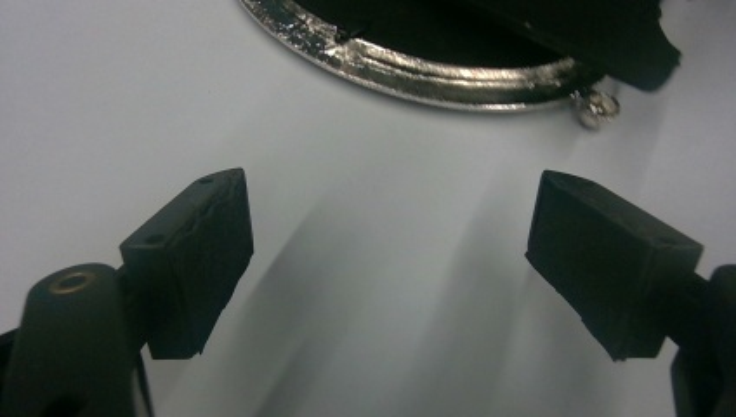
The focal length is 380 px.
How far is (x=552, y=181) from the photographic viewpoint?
89 millimetres

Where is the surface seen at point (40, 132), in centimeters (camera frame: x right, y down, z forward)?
(-11.0, -2.5, 12.6)

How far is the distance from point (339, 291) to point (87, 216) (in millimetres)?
80

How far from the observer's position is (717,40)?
15.0 centimetres

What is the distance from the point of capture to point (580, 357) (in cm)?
9.8

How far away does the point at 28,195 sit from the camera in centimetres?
11.6

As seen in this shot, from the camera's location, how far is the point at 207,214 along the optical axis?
0.079m

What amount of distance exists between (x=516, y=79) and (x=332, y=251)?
89 millimetres

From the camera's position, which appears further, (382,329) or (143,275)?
(382,329)

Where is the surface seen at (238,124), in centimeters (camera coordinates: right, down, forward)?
(-4.4, -2.9, 12.9)

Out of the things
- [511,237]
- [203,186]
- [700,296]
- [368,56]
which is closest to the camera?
[700,296]

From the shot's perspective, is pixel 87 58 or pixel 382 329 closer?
pixel 382 329

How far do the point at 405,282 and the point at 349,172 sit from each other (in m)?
0.039

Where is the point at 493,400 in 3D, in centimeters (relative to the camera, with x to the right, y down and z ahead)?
(3.2, 4.8, 9.4)

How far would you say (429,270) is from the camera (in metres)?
0.108

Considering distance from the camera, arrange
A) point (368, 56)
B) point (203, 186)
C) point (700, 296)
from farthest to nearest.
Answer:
point (368, 56)
point (203, 186)
point (700, 296)

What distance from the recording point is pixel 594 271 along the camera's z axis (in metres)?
0.076

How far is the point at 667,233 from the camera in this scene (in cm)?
6.7

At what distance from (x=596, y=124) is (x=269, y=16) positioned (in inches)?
5.00

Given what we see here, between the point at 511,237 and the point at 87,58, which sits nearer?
the point at 511,237

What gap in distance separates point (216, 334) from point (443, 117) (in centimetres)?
9.9

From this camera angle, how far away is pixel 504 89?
132 mm

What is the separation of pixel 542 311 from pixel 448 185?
4.6 centimetres
